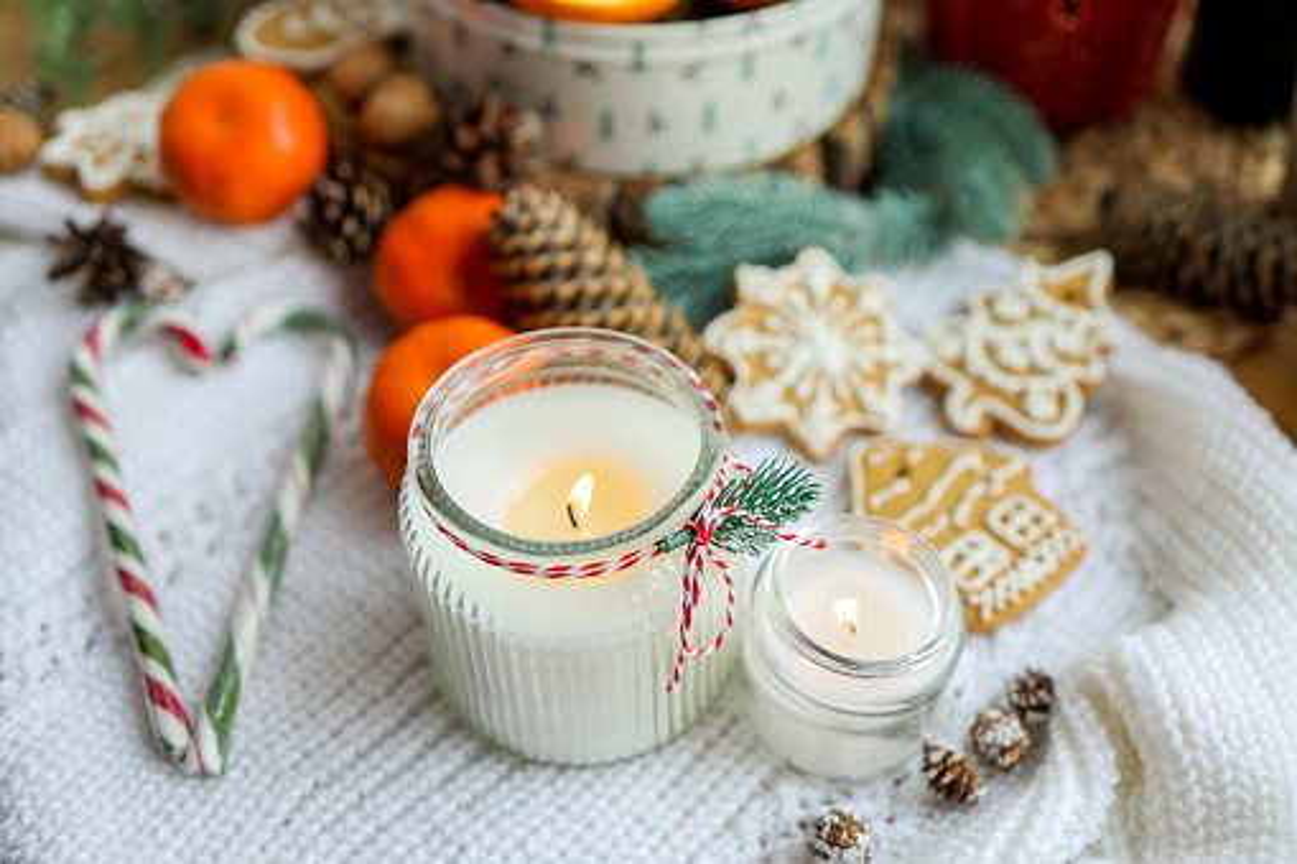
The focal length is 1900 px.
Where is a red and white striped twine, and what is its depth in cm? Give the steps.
Location: (648, 554)
Opposite edges: (459, 549), (821, 544)
Apparent span = √((821 − 459)² + (549 − 544)²) = 362 px
Real span ≈ 8.8 cm
Depth = focal length × real span ÷ apparent span = 1900 × 8.8 ÷ 362 = 46.2 cm
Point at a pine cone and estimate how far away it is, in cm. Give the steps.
Location: (582, 279)
Opposite edges: (495, 217), (727, 381)
Apparent span = √((727 − 495)² + (381 − 217)²) = 284 px
Real span ≈ 8.5 cm
Depth = focal length × real span ÷ apparent span = 1900 × 8.5 ÷ 284 = 56.9 cm
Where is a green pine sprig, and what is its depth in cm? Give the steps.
Location: (905, 215)
Opposite edges: (645, 266), (1048, 133)
Apparent span = √((1048 − 645)² + (266 − 133)²) = 424 px
Real span ≈ 14.2 cm
Depth = focal length × real span ÷ apparent span = 1900 × 14.2 ÷ 424 = 63.6 cm
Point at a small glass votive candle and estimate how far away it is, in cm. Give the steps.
Location: (849, 648)
Opposite edges: (816, 773), (885, 521)
Apparent span = √((885 − 816)² + (773 − 521)²) = 261 px
Real span ≈ 6.8 cm
Depth = focal length × real span ÷ apparent span = 1900 × 6.8 ÷ 261 = 49.5 cm
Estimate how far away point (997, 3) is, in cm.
67.2
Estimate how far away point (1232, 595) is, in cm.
52.3
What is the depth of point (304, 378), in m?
0.61
